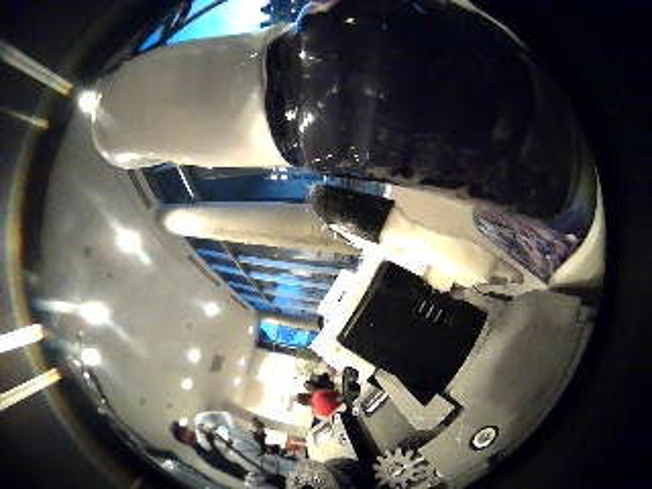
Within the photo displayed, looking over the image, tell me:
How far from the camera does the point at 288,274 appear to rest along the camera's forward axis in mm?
4003

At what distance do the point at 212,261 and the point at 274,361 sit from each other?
4.665 metres

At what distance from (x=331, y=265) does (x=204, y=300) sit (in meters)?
3.633

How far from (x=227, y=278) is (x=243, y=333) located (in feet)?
7.840

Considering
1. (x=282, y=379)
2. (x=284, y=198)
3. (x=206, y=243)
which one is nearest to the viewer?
(x=284, y=198)

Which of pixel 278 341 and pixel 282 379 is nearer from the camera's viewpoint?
pixel 282 379

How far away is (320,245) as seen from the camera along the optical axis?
5.895 feet

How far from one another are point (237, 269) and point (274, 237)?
2997mm

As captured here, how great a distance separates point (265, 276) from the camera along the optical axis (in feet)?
13.238

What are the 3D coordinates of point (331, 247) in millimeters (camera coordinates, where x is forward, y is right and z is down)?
(1794, 71, 74)

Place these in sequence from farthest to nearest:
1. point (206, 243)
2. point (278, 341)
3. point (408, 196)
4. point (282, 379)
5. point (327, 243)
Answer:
point (278, 341) > point (282, 379) > point (206, 243) > point (327, 243) > point (408, 196)

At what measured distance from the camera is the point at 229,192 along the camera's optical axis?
109.56 inches

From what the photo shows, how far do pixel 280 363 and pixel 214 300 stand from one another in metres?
3.733

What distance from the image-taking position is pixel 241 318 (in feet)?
16.616

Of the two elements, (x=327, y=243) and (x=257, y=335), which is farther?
(x=257, y=335)

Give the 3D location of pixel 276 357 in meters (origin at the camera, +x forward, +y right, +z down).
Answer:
(5.269, -2.025, 4.824)

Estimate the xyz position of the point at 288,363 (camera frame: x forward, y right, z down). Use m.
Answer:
(5.085, -1.475, 4.931)

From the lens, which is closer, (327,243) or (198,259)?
(327,243)

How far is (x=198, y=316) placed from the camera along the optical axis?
3093 millimetres

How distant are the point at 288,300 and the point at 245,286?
1641 mm

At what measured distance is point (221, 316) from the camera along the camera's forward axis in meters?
3.987

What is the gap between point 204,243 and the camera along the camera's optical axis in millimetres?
3544

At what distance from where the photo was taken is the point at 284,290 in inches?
191.55
